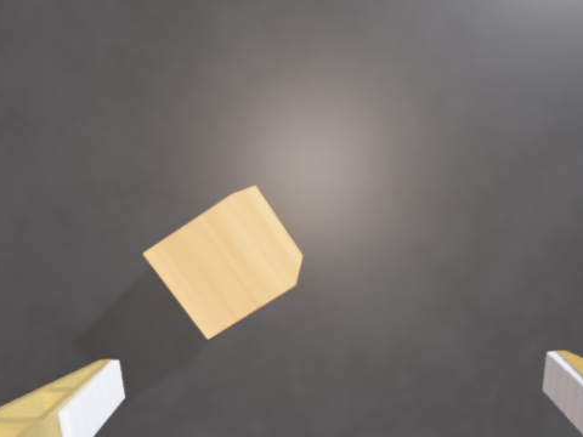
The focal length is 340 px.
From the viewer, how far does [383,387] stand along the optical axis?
156mm

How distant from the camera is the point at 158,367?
0.541 feet

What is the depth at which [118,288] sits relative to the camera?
6.30 inches

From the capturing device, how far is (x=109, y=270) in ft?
0.522

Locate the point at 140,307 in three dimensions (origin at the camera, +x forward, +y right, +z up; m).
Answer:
(0.161, -0.067, -0.040)

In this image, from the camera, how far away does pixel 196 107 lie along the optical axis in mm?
143

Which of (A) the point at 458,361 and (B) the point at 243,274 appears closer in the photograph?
(B) the point at 243,274

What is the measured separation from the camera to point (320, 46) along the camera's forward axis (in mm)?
135

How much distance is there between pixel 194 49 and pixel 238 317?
4.10 inches

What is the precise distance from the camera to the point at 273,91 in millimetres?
139

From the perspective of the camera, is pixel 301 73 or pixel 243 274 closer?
pixel 243 274

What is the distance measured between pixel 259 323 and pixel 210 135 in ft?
0.276

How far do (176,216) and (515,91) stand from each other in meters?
0.148

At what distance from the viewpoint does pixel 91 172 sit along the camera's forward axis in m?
0.152

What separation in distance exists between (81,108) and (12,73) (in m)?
0.029

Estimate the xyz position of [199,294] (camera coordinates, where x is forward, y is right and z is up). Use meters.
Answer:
(0.118, -0.030, -0.025)

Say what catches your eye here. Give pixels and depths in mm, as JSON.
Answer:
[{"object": "cube", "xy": [227, 261], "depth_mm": 115}]
